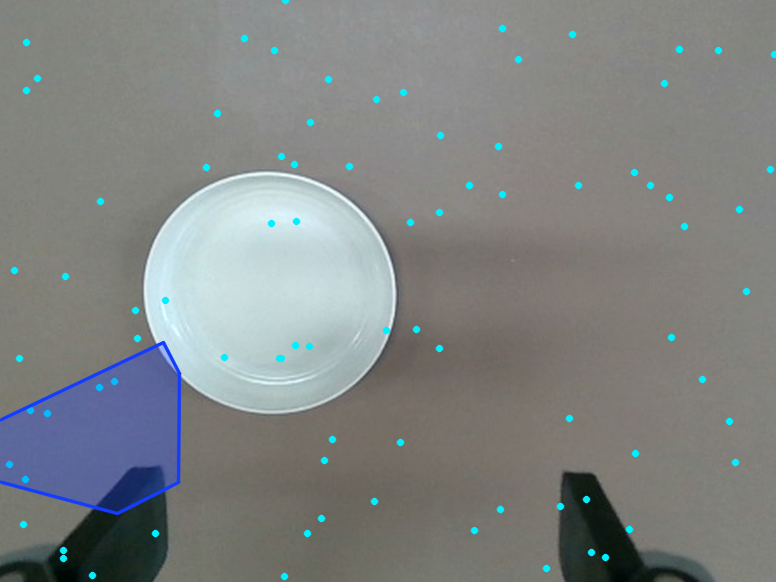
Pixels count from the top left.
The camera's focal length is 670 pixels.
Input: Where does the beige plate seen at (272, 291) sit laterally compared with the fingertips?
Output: Left 10.0 cm
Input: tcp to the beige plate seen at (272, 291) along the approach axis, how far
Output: 38.6 cm
